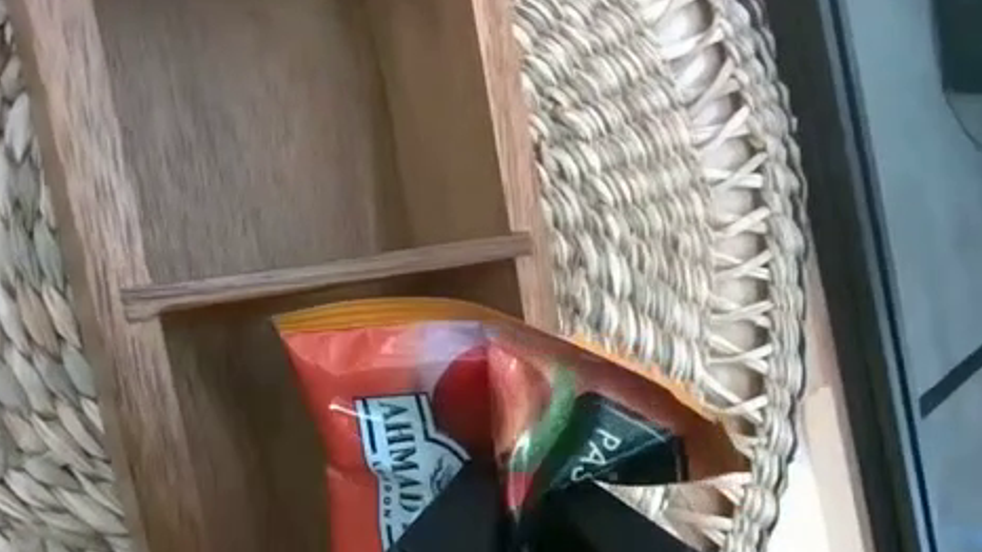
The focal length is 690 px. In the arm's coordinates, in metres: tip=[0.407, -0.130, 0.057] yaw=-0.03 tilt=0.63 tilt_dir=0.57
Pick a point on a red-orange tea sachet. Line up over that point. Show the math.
Red-orange tea sachet: at (405, 439)
Going straight down, the gripper lands at: (353, 438)
Gap right in the picture ≈ -0.019 m (measured parallel to the ground, though from here the point appears right of the landing spot)
Gap up in the picture ≈ 0.008 m
Picture right, in the arm's axes = (cos(yaw), sin(yaw)) = (cos(-0.03), sin(-0.03)) = (1.000, -0.030)
Picture up, in the arm's axes = (-sin(yaw), cos(yaw)) = (0.030, 1.000)
Move = gap right × picture right + gap up × picture up = -0.019 × (1.000, -0.030) + 0.008 × (0.030, 1.000) = (-0.019, 0.009) m
New position = tip + move = (0.407, -0.130) + (-0.019, 0.009) = (0.388, -0.121) m
Length of the move = √((-0.019)² + 0.009²) = 0.021 m
Lined up before the move (within 0.02 m)? 0.021 ≥ 0.02, so no
